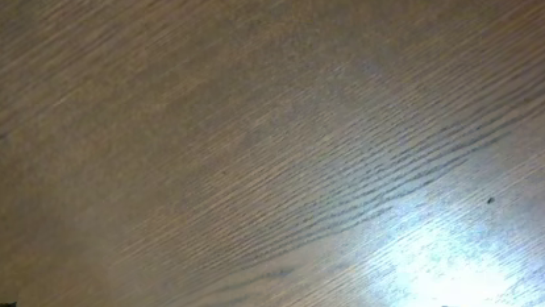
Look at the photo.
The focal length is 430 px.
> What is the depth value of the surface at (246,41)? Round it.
I'd say 25 centimeters.
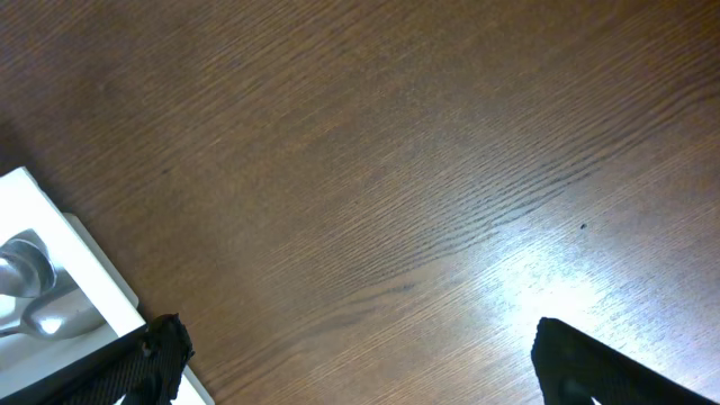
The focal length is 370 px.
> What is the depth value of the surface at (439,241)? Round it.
I'd say 28 centimeters.
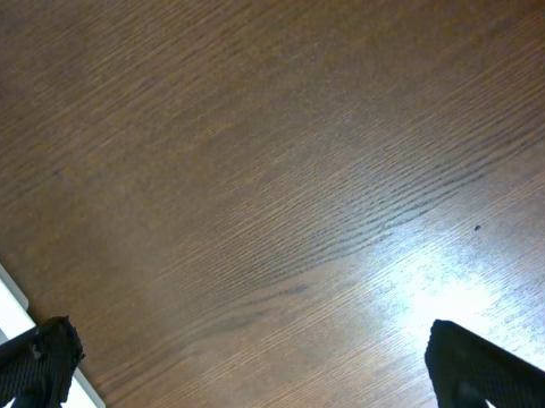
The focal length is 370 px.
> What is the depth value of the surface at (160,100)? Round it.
I'd say 24 centimeters.
